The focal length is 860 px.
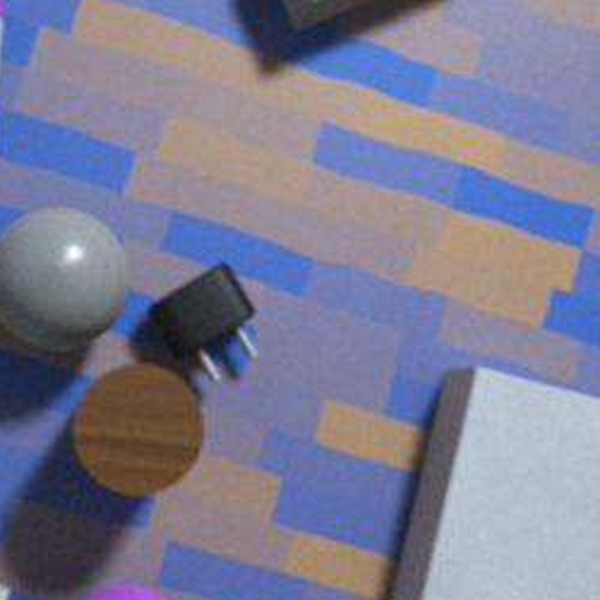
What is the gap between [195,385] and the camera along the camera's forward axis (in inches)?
14.73

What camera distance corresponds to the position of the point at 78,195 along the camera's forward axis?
37.1 centimetres

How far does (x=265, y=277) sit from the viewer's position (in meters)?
0.387

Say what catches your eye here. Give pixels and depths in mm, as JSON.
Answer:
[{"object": "plug", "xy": [205, 315], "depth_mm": 356}, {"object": "cylinder", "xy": [138, 430], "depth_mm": 306}, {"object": "box", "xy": [589, 538], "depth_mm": 377}]

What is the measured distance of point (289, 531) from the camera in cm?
37.7
